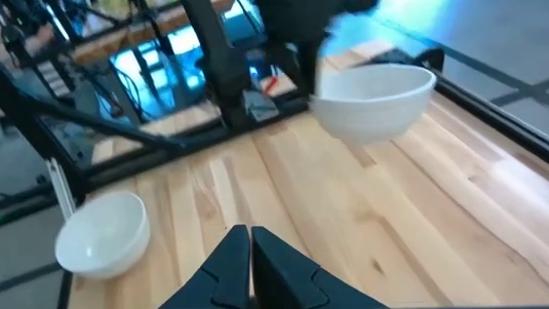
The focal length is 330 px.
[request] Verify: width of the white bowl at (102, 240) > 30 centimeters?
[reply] No
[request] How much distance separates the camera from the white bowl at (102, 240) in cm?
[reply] Approximately 56.1 centimeters
